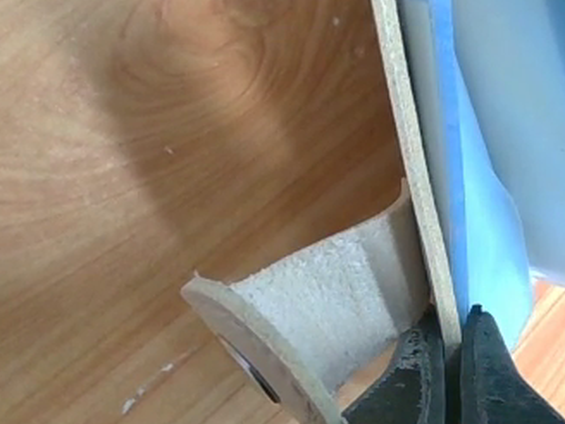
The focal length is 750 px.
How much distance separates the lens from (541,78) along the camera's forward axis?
0.138m

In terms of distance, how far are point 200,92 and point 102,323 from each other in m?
0.048

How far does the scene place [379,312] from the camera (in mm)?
123

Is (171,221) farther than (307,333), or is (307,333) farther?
(171,221)

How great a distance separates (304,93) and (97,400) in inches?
2.93

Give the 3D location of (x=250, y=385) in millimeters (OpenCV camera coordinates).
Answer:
(-6, 37, 164)

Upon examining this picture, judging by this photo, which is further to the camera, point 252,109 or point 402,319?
point 252,109

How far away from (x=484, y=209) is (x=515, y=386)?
4.9cm

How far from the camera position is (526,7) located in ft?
0.436

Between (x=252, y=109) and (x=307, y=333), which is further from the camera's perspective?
(x=252, y=109)

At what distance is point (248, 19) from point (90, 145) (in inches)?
1.61

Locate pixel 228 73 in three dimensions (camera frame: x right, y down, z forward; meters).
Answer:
(-0.010, -0.028, 0.159)

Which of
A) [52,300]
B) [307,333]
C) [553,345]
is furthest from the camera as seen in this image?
[553,345]

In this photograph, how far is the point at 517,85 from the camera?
0.461 feet

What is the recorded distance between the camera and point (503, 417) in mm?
87

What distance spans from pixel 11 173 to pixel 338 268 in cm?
6.0

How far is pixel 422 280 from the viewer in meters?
0.129

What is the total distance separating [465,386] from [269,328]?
29mm

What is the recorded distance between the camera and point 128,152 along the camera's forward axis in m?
0.151

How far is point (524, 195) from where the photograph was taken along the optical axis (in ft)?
0.501

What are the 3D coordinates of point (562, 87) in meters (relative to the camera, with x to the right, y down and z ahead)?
(0.054, -0.025, 0.138)

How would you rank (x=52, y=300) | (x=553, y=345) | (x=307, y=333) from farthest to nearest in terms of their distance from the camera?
(x=553, y=345), (x=52, y=300), (x=307, y=333)

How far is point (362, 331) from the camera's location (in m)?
0.120
